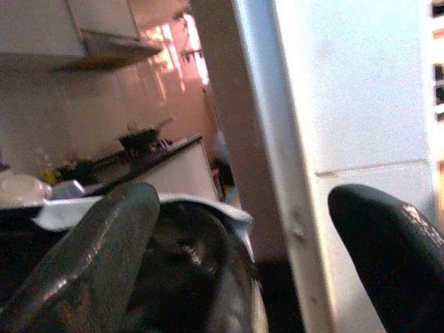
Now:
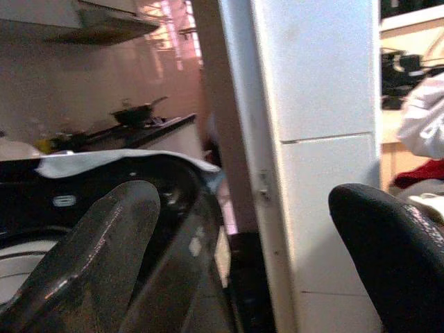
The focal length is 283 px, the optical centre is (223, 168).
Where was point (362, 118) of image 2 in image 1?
[413, 144]
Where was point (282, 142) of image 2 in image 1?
[317, 175]
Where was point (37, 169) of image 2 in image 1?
[35, 219]
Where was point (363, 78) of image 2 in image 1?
[413, 98]
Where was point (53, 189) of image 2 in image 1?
[55, 242]
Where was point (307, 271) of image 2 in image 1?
[351, 321]
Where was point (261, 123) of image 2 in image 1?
[292, 155]
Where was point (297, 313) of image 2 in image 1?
out of view
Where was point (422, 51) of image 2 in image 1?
[441, 60]
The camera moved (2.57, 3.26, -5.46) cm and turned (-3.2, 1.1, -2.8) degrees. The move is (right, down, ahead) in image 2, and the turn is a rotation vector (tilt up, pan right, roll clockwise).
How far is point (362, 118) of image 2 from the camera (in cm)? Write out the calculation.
Same point in image 1: (413, 144)
Lens distortion: small
Corrected for the turn = (413, 144) rotated by (3.2, -1.1, 2.8) degrees = (408, 138)
Disparity in x = 408 - 362 = 46 px
Pixels from centre = 408 - 223 = 185 px
Depth = (focal length · move right - pixels from centre · move ahead) / disparity = (283 · 2.57 - 185 · (-5.46)) / 46 = (727.31 - (-1010.1)) / 46 = 1737.41 / 46 = 37.8 cm
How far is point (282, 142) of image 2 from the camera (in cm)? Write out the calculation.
Same point in image 1: (317, 175)
Lens distortion: small
Corrected for the turn = (317, 175) rotated by (3.2, -1.1, 2.8) degrees = (311, 164)
Disparity in x = 311 - 282 = 29 px
Pixels from centre = 311 - 223 = 88 px
Depth = (focal length · move right - pixels from centre · move ahead) / disparity = (283 · 2.57 - 88 · (-5.46)) / 29 = (727.31 - (-480.48)) / 29 = 1207.79 / 29 = 41.6 cm
